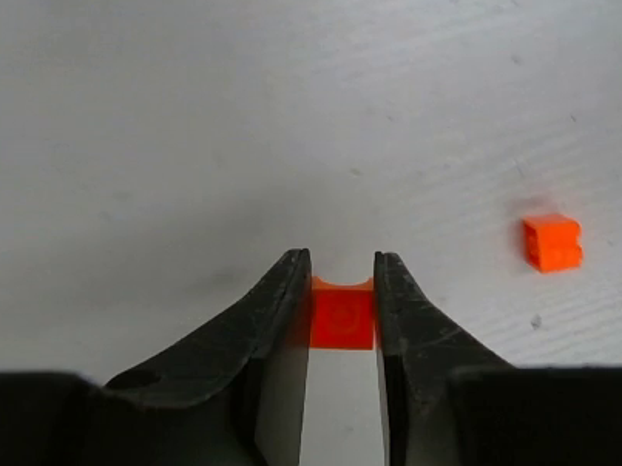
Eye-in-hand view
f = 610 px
[INFO] line length the spot at 482,13 to the spot at 37,118 (millimeters): 149
[INFO] spatial distance the spot at 280,141 to the spot at 454,303 (millimeters): 81
[INFO] viewer distance to the spot at 454,303 (millimeters): 208
[INFO] distance from camera to the spot at 37,118 (millimeters): 201
[INFO] range the spot at 446,127 to the spot at 201,110 (millimeters): 81
[INFO] the spot at 280,141 depth from viewpoint (millimeters): 200
[INFO] measured depth of the spot at 482,13 (millimeters): 189
